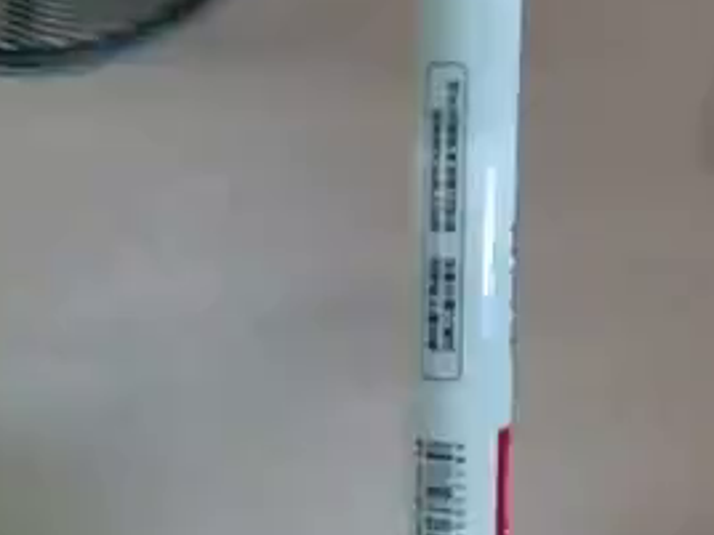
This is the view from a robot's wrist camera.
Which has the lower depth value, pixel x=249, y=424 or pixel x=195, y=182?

Pixel x=195, y=182.

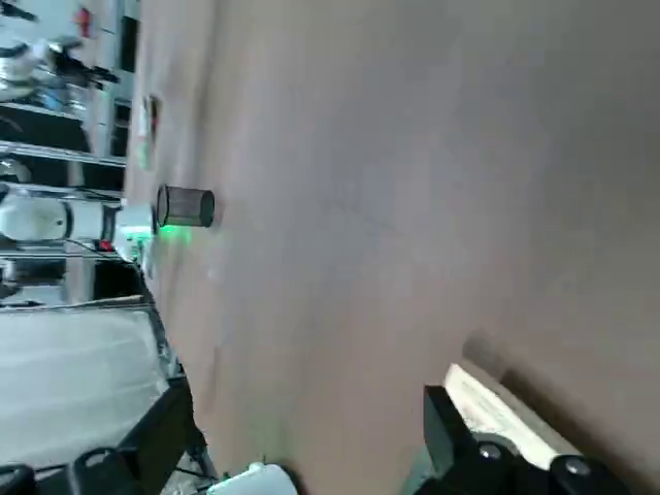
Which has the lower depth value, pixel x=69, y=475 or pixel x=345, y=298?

Pixel x=69, y=475.

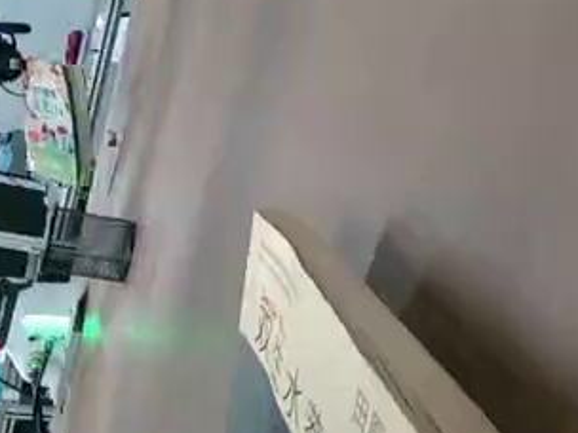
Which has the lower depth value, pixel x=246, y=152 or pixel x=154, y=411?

Pixel x=246, y=152.

